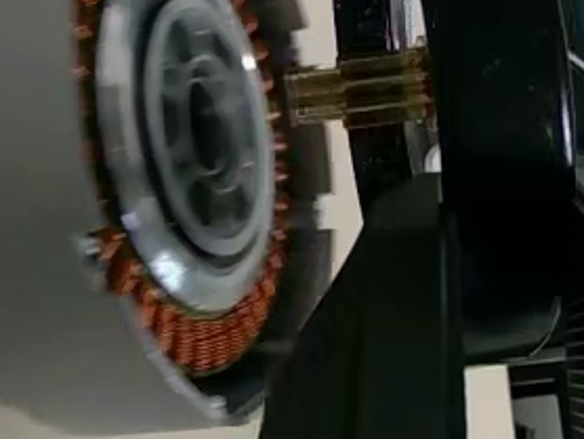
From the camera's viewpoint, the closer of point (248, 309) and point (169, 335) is point (169, 335).
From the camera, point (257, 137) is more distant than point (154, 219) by 3 centimetres.
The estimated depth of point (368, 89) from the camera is 12 centimetres.
